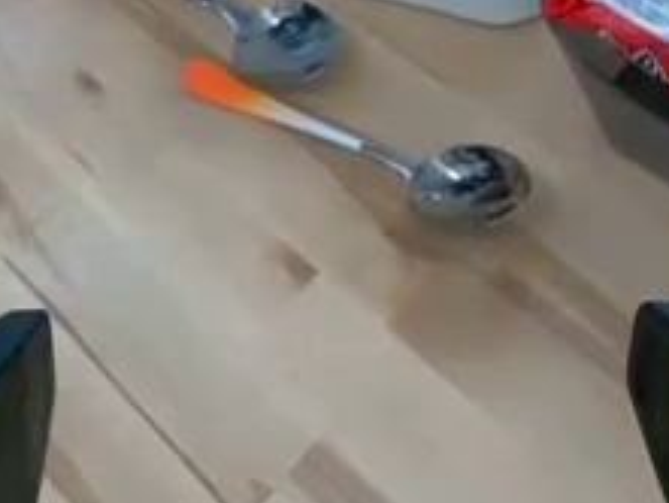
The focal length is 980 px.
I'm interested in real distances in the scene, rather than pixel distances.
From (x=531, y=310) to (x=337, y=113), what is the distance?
0.115 metres

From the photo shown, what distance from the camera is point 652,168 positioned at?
353 mm

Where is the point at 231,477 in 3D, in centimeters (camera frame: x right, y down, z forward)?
(-3.8, 8.2, 36.4)

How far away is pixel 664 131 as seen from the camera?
35.5cm

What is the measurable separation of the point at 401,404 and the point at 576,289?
7.3 centimetres

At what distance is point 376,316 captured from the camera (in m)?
0.368

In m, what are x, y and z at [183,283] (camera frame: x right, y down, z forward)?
(-0.062, 0.013, 0.398)

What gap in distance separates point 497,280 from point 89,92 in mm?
211

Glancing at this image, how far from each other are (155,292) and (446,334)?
0.121 metres

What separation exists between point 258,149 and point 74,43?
12.2cm

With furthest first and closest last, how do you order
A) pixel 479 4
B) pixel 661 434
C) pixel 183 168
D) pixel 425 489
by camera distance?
pixel 183 168, pixel 479 4, pixel 425 489, pixel 661 434

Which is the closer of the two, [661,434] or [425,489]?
[661,434]

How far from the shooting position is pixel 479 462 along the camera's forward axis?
338mm

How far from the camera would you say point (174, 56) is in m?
0.439

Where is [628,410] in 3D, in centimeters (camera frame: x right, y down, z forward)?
(9.5, 5.1, 33.0)

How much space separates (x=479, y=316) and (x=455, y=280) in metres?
0.016

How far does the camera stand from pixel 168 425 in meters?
0.379

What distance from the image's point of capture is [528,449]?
33.5 cm

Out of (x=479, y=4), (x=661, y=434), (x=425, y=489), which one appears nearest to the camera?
(x=661, y=434)

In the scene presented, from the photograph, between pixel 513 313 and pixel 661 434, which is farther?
pixel 513 313

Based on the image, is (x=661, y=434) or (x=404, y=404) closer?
(x=661, y=434)

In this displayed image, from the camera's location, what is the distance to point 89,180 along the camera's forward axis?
0.431 m

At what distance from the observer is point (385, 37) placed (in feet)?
1.336
